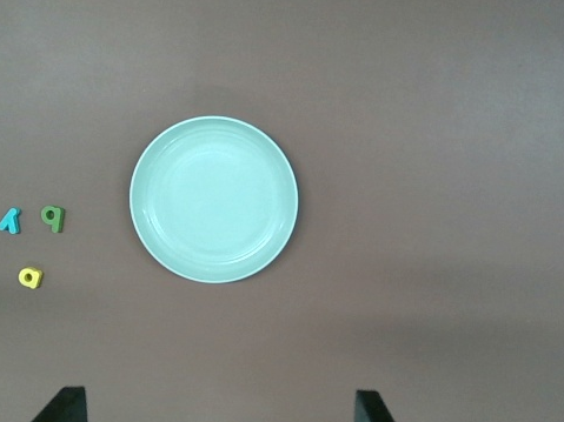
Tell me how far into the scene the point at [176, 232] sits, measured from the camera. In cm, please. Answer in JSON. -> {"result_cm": 55.8}
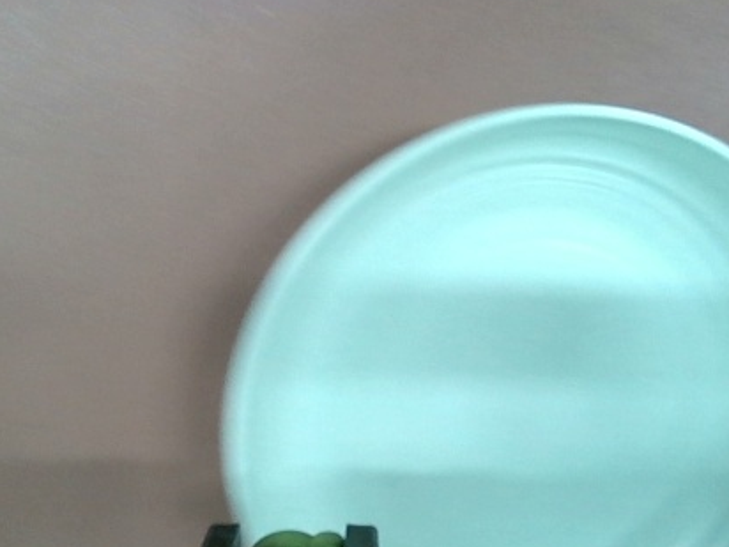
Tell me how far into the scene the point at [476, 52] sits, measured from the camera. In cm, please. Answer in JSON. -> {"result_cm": 21.8}
